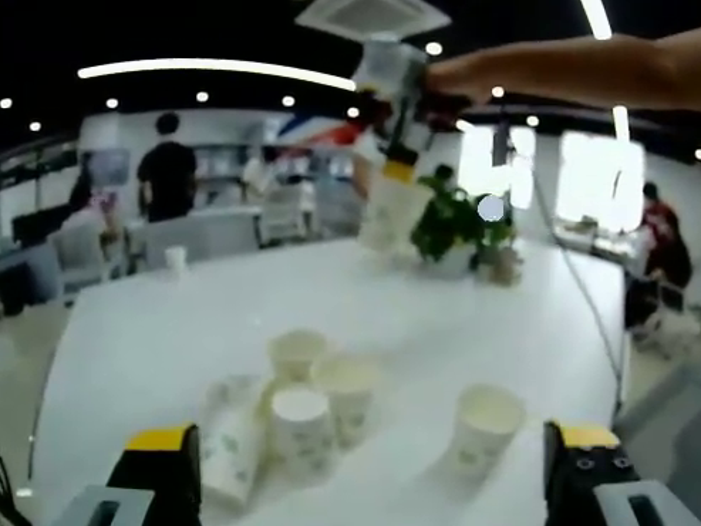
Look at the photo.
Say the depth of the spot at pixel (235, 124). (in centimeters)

Around 467 cm.

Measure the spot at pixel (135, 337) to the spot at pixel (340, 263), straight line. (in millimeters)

The distance is about 694 mm.

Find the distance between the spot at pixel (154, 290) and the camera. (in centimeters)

Roughly 73 cm.

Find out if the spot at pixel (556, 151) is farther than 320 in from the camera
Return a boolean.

false

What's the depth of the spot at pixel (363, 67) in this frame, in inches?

I'd say 12 in.

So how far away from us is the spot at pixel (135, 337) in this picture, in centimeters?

About 48 cm.

